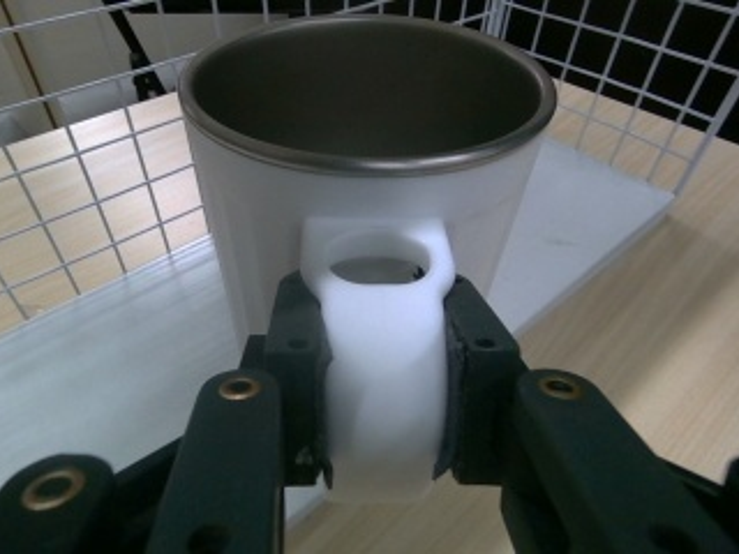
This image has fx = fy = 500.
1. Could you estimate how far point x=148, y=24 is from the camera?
141.5cm
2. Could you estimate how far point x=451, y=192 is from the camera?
10.0cm
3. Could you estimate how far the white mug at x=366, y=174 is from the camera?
9.3cm
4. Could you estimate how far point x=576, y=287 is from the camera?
27.8cm
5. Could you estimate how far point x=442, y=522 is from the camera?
18.9cm
